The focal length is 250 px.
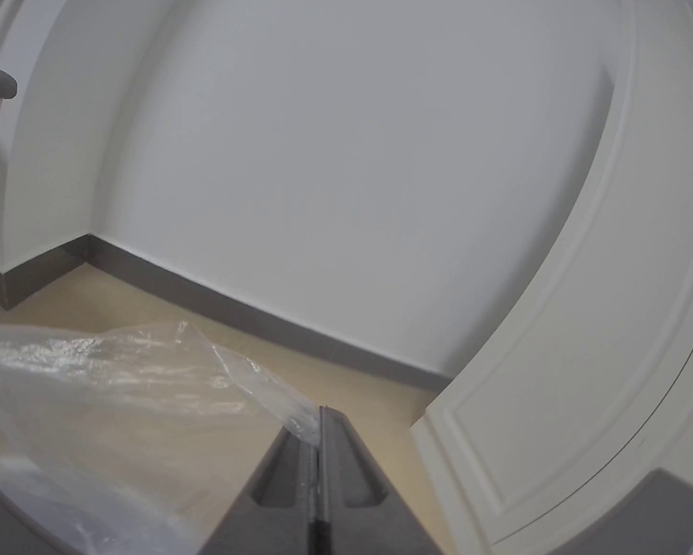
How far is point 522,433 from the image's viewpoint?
0.407 m

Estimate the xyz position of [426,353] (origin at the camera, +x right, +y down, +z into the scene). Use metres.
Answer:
(0.290, 0.270, 0.852)

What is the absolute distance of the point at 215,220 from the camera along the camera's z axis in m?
0.528

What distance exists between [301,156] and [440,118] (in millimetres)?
368

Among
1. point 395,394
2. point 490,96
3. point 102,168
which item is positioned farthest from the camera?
point 395,394

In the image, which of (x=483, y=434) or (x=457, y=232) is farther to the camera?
(x=457, y=232)

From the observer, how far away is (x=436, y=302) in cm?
76.8

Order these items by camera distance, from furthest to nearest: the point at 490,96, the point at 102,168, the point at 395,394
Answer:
1. the point at 395,394
2. the point at 490,96
3. the point at 102,168

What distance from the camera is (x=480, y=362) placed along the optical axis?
0.582m

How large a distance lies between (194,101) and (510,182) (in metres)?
0.875

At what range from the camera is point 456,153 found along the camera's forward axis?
0.595 metres

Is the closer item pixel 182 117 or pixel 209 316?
pixel 182 117

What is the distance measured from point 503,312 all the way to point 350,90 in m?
0.885

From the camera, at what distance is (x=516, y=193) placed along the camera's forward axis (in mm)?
682

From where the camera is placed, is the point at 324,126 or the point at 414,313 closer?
the point at 324,126

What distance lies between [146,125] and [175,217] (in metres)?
0.237

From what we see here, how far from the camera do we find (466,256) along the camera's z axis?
72.7 centimetres

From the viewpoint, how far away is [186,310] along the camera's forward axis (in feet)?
1.905

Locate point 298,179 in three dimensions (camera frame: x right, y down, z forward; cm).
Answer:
(-10.8, -22.6, 54.0)

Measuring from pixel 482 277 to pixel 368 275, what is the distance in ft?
1.329

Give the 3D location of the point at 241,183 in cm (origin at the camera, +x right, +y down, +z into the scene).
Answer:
(-23.7, -21.8, 51.2)

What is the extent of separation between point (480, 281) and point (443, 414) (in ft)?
1.429

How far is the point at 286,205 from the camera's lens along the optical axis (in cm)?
55.6
